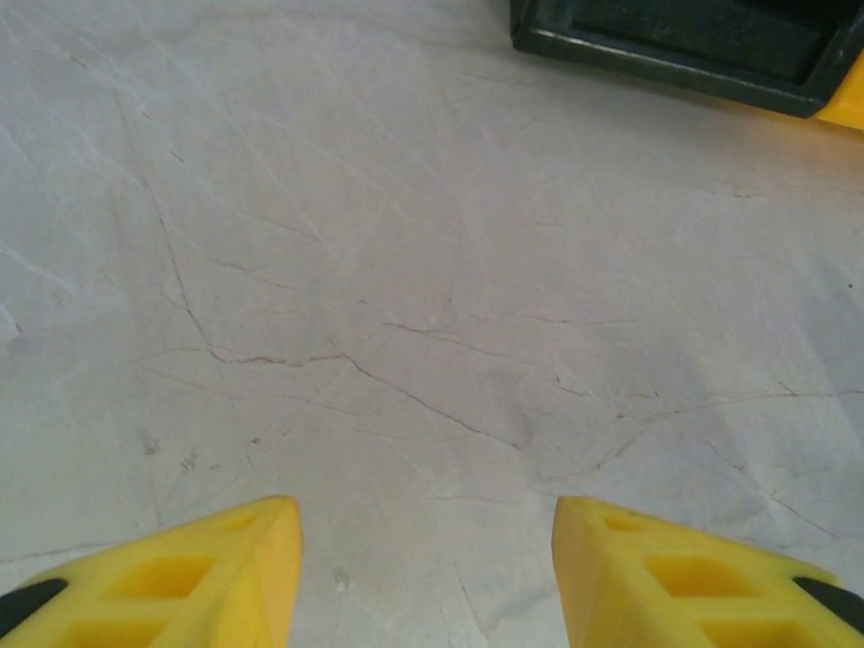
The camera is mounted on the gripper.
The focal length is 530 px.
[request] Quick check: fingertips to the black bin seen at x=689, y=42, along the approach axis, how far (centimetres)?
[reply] 12.8
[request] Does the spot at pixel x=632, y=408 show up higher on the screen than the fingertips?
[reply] yes
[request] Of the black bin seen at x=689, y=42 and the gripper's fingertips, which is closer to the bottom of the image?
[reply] the gripper's fingertips
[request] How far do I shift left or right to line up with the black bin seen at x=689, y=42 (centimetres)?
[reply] right 8.7
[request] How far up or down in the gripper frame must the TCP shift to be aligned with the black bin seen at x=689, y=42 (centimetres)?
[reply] up 8.0
